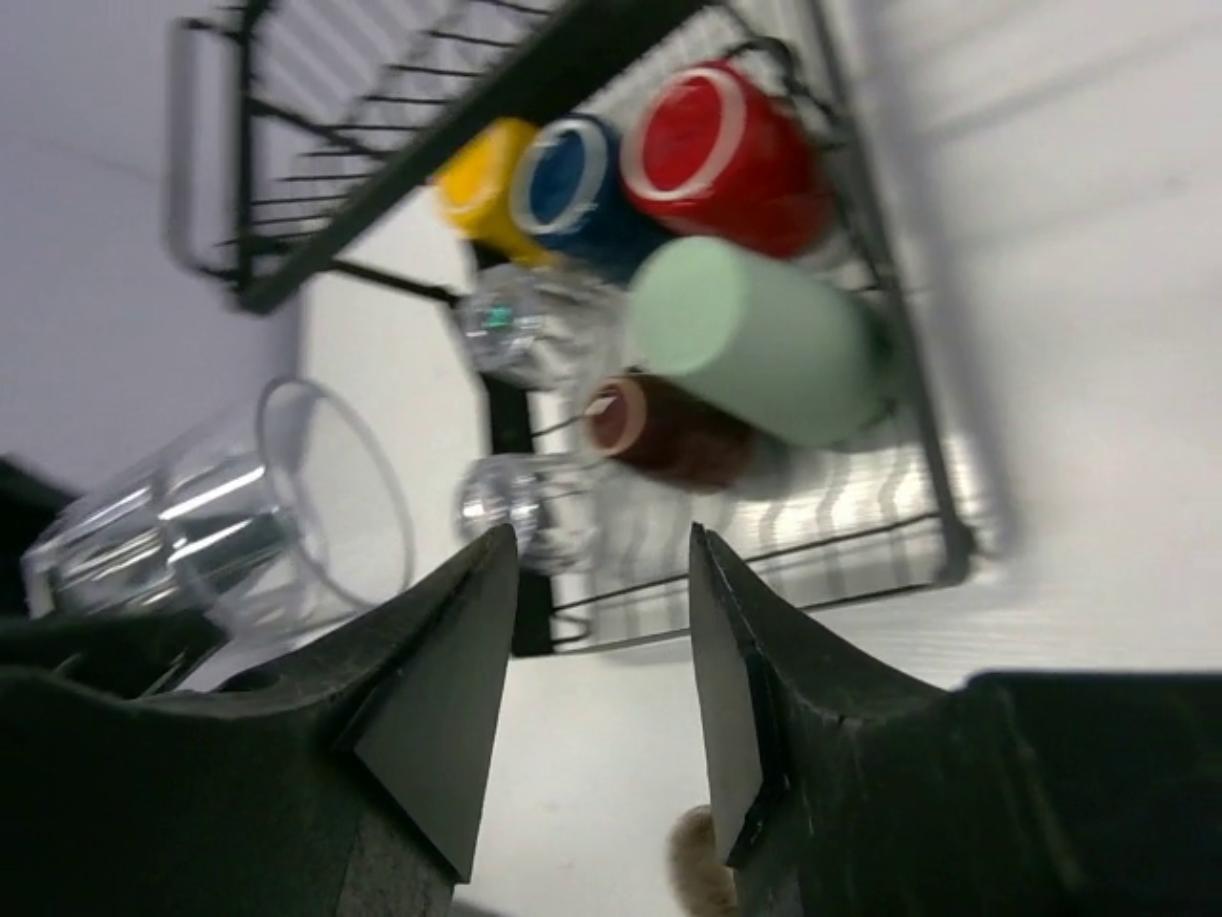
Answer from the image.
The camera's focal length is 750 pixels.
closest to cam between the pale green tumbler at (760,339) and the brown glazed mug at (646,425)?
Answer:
pale green tumbler
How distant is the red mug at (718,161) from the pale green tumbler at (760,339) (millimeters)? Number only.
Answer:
114
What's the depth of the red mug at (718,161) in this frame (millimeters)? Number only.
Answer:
366
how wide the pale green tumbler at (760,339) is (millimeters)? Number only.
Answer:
70
